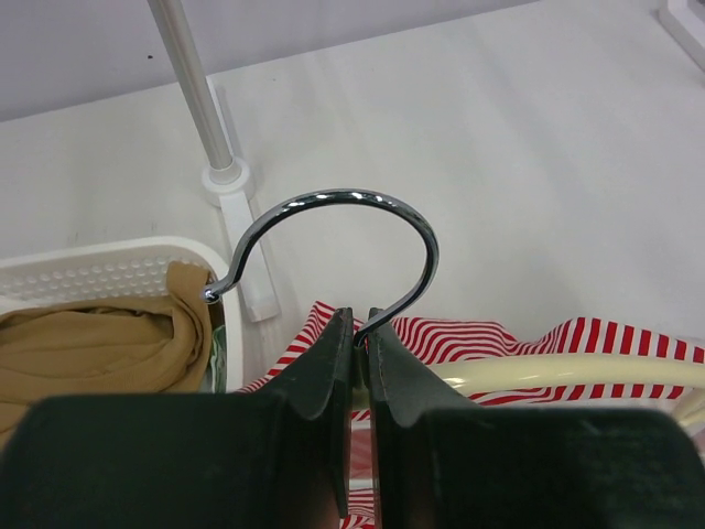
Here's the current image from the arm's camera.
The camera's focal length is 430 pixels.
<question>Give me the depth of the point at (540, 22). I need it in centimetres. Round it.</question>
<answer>65 centimetres</answer>
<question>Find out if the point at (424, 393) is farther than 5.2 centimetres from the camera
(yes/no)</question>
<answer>yes</answer>
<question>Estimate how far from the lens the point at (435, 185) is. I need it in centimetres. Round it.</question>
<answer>49 centimetres</answer>
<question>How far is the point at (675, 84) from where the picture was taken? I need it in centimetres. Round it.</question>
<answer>57 centimetres</answer>
